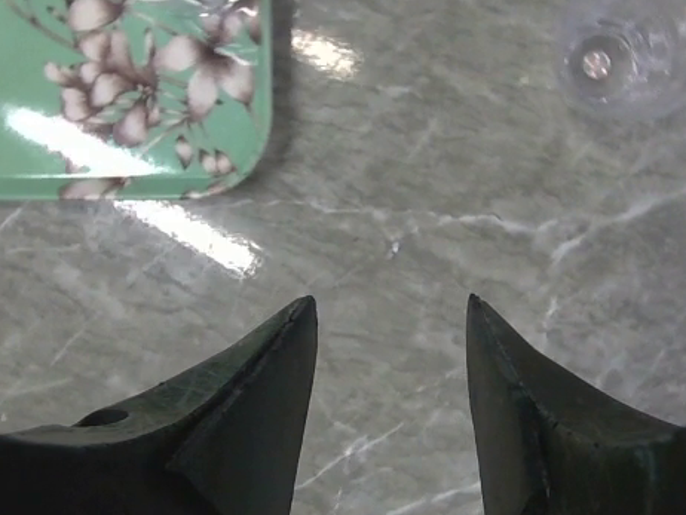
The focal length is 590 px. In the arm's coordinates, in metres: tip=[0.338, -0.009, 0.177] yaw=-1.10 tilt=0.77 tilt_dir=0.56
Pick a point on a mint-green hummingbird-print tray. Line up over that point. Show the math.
Mint-green hummingbird-print tray: pixel (69, 91)
Going straight down, the gripper lands at: (430, 241)
Error right in the picture ≈ -0.200 m
Error up in the picture ≈ 0.081 m
Picture right, in the arm's axes = (cos(yaw), sin(yaw)) = (cos(-1.10), sin(-1.10)) = (0.454, -0.891)
Picture up, in the arm's axes = (-sin(yaw), cos(yaw)) = (0.891, 0.454)
Move = error right × picture right + error up × picture up = -0.200 × (0.454, -0.891) + 0.081 × (0.891, 0.454) = (-0.019, 0.215) m
Target = tip + move = (0.338, -0.009) + (-0.019, 0.215) = (0.319, 0.206) m
Distance to move = √((-0.019)² + 0.215²) = 0.216 m
Lined up already (within 0.02 m)? 0.216 ≥ 0.02, so no
